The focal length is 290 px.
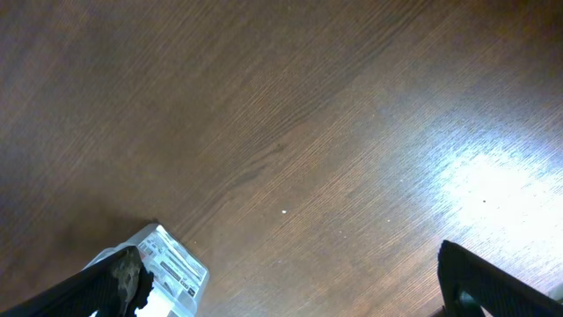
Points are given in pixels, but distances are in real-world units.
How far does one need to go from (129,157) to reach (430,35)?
1.279 ft

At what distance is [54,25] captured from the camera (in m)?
0.341

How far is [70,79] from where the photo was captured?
35.3cm

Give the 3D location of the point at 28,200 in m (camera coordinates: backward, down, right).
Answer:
(-0.395, 0.060, -0.350)

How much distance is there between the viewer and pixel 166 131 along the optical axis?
0.358 m

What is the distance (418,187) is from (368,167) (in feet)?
0.222

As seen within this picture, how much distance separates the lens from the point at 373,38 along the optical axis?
31.7cm

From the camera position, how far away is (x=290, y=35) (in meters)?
0.323

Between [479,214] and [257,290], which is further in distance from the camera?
[257,290]

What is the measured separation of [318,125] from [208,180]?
0.155 m

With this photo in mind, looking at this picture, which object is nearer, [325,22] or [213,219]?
[325,22]

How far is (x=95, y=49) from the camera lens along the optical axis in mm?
343

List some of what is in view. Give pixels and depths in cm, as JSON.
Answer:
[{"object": "white printed scrap", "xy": [171, 269], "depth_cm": 34.9}]

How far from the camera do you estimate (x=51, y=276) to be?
16.54 inches

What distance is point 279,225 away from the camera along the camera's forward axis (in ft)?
1.232

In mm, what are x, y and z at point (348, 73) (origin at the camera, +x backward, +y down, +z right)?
(-327, -97, 80)

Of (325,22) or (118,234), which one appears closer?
(325,22)

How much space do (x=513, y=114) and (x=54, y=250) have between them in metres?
0.629
